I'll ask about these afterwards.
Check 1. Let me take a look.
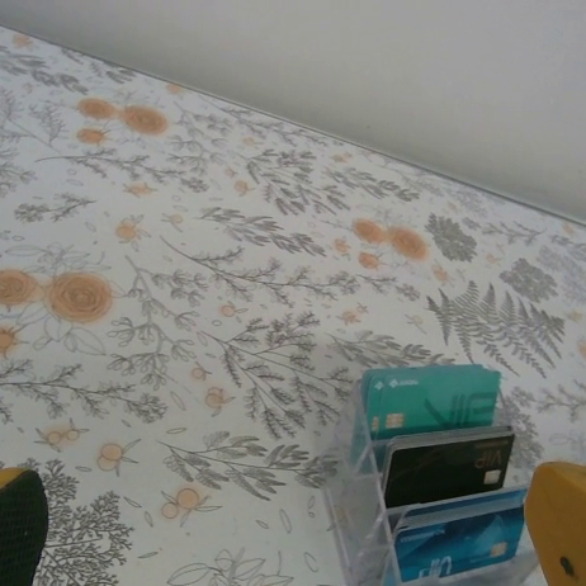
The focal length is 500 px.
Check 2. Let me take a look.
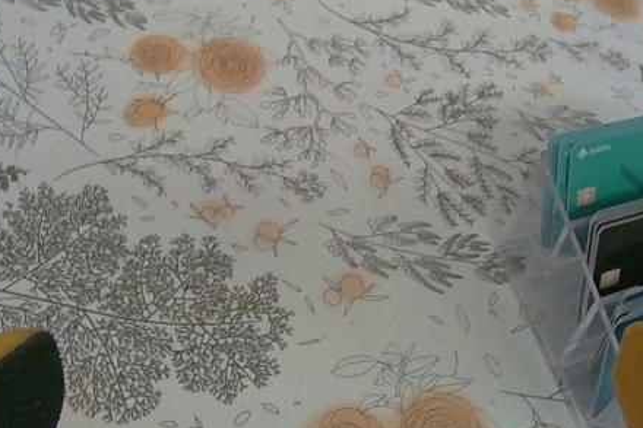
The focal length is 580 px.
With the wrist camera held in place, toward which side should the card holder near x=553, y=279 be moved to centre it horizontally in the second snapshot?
left
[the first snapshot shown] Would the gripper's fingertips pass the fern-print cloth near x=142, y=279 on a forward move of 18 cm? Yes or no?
no
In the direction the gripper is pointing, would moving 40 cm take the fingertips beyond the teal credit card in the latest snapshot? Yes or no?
yes
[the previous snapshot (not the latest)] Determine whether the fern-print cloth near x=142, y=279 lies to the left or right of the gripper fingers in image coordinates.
left
